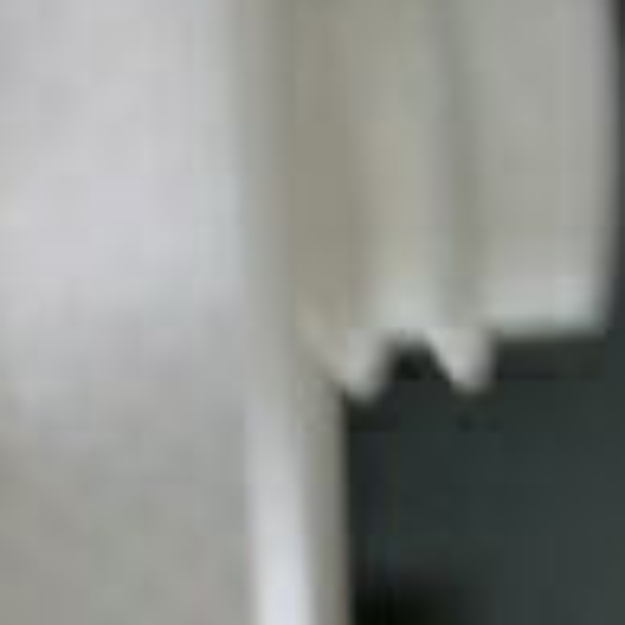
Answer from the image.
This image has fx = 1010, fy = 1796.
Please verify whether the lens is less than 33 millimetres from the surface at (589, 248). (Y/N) N.
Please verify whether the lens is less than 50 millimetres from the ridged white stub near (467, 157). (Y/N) N.
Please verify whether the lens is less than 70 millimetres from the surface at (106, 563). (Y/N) N.
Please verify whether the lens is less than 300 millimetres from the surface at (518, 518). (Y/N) Y.
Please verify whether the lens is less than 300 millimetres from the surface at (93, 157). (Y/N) Y.
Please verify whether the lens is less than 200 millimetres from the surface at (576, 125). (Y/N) Y.
